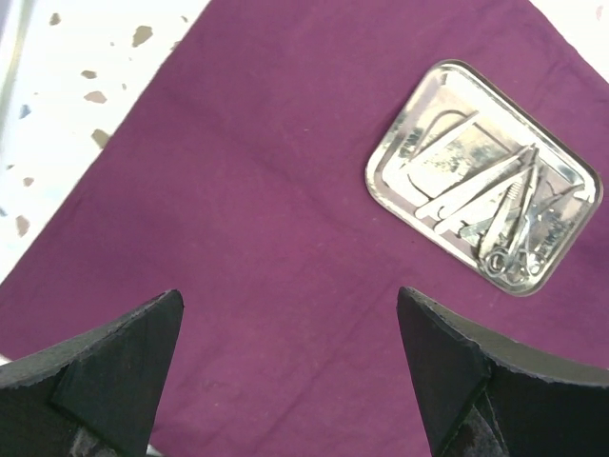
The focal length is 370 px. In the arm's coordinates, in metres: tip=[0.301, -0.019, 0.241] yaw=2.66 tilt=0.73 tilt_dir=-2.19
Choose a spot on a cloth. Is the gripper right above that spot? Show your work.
Cloth: pixel (225, 195)
Spot straight below the gripper: (271, 228)
Gap right in the picture ≈ -0.044 m
Gap up in the picture ≈ 0.033 m
Picture right, in the arm's axes = (cos(yaw), sin(yaw)) = (cos(2.66), sin(2.66)) = (-0.886, 0.463)
Picture up, in the arm's axes = (-sin(yaw), cos(yaw)) = (-0.463, -0.886)
Move = gap right * picture right + gap up * picture up = -0.044 * (-0.886, 0.463) + 0.033 * (-0.463, -0.886) = (0.024, -0.050) m
Goal = tip + move = (0.301, -0.019) + (0.024, -0.050) = (0.325, -0.069) m
Length of the move = sqrt(0.024^2 + (-0.050)^2) = 0.055 m
Lined up (within 0.02 m)? 0.055 >= 0.02, so no
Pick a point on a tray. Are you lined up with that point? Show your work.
Tray: pixel (463, 167)
Spot straight below the gripper: (271, 228)
Gap right in the picture ≈ 0.203 m
Gap up in the picture ≈ 0.064 m
Picture right, in the arm's axes = (cos(yaw), sin(yaw)) = (cos(2.66), sin(2.66)) = (-0.886, 0.463)
Picture up, in the arm's axes = (-sin(yaw), cos(yaw)) = (-0.463, -0.886)
Move = gap right * picture right + gap up * picture up = 0.203 * (-0.886, 0.463) + 0.064 * (-0.463, -0.886) = (-0.209, 0.037) m
Goal = tip + move = (0.301, -0.019) + (-0.209, 0.037) = (0.092, 0.018) m
Length of the move = sqrt((-0.209)^2 + 0.037^2) = 0.212 m
Lined up (within 0.02 m)? 0.212 >= 0.02, so no
